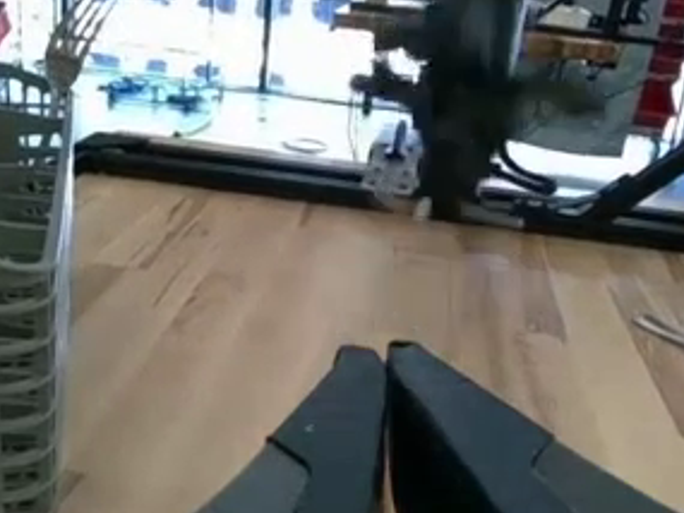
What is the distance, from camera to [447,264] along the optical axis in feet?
2.24

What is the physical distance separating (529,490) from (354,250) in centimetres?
62.0

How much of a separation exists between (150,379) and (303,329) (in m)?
0.13

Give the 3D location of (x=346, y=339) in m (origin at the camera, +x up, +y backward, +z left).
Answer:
(-0.055, -0.522, -0.003)

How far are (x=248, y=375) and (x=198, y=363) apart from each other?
32 mm

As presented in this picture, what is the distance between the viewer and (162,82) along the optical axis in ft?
12.95

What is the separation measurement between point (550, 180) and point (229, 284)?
41.6 centimetres

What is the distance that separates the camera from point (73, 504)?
336 mm

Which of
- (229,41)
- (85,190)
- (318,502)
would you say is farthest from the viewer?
(229,41)

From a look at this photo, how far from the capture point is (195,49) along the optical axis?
3.89m

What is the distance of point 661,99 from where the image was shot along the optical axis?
2929 millimetres

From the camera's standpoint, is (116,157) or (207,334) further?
(116,157)

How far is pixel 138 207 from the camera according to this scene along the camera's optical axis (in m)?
0.73

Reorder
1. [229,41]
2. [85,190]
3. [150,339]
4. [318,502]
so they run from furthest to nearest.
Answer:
1. [229,41]
2. [85,190]
3. [150,339]
4. [318,502]

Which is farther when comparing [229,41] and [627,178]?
[229,41]

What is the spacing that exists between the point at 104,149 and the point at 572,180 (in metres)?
0.52

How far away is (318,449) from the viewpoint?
72 mm

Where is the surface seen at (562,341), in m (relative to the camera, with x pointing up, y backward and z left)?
(-0.061, -0.564, -0.159)

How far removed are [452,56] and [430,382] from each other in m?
0.45

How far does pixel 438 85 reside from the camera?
534mm

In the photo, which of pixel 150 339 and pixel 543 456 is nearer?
pixel 543 456

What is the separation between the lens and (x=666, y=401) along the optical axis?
1.651ft

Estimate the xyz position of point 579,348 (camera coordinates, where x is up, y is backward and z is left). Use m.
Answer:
(-0.066, -0.559, -0.169)
